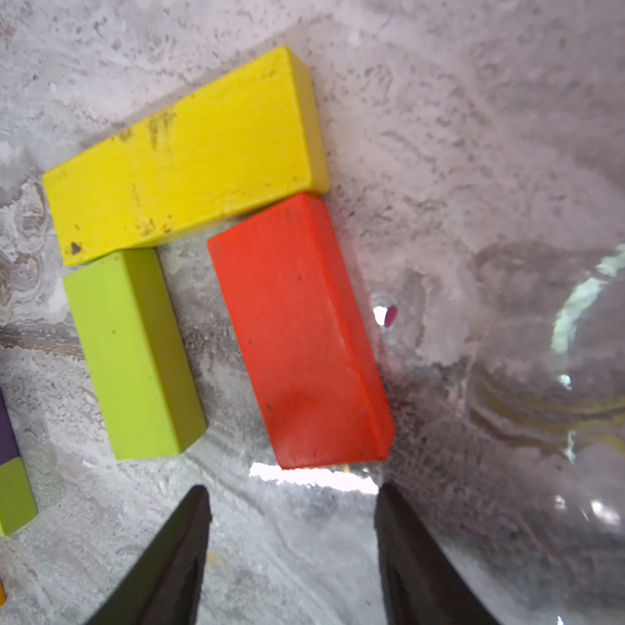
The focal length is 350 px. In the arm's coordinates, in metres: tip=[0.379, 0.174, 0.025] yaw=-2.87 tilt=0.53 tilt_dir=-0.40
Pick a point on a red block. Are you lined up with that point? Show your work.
Red block: pixel (302, 330)
Spot straight below the gripper: (307, 479)
Gap right in the picture ≈ 0.005 m
Gap up in the picture ≈ 0.047 m
Picture right, in the arm's axes = (cos(yaw), sin(yaw)) = (cos(-2.87), sin(-2.87)) = (-0.963, -0.268)
Picture up, in the arm's axes = (-sin(yaw), cos(yaw)) = (0.268, -0.963)
Move = gap right × picture right + gap up × picture up = 0.005 × (-0.963, -0.268) + 0.047 × (0.268, -0.963) = (0.008, -0.047) m
Target = tip + move = (0.379, 0.174) + (0.008, -0.047) = (0.387, 0.127) m
Distance to move = √(0.008² + (-0.047)²) = 0.048 m
Lined up (within 0.02 m)? 0.048 ≥ 0.02, so no
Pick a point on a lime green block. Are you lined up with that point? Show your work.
Lime green block: pixel (134, 351)
Spot straight below the gripper: (307, 479)
Gap right in the picture ≈ -0.050 m
Gap up in the picture ≈ 0.036 m
Picture right, in the arm's axes = (cos(yaw), sin(yaw)) = (cos(-2.87), sin(-2.87)) = (-0.963, -0.268)
Picture up, in the arm's axes = (-sin(yaw), cos(yaw)) = (0.268, -0.963)
Move = gap right × picture right + gap up × picture up = -0.050 × (-0.963, -0.268) + 0.036 × (0.268, -0.963) = (0.058, -0.021) m
Target = tip + move = (0.379, 0.174) + (0.058, -0.021) = (0.437, 0.153) m
Distance to move = √(0.058² + (-0.021)²) = 0.062 m
Lined up (within 0.02 m)? 0.062 ≥ 0.02, so no
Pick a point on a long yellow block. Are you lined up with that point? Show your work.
Long yellow block: pixel (189, 157)
Spot straight below the gripper: (307, 479)
Gap right in the picture ≈ -0.026 m
Gap up in the picture ≈ 0.086 m
Picture right, in the arm's axes = (cos(yaw), sin(yaw)) = (cos(-2.87), sin(-2.87)) = (-0.963, -0.268)
Picture up, in the arm's axes = (-sin(yaw), cos(yaw)) = (0.268, -0.963)
Move = gap right × picture right + gap up × picture up = -0.026 × (-0.963, -0.268) + 0.086 × (0.268, -0.963) = (0.048, -0.076) m
Target = tip + move = (0.379, 0.174) + (0.048, -0.076) = (0.427, 0.098) m
Distance to move = √(0.048² + (-0.076)²) = 0.090 m
Lined up (within 0.02 m)? 0.090 ≥ 0.02, so no
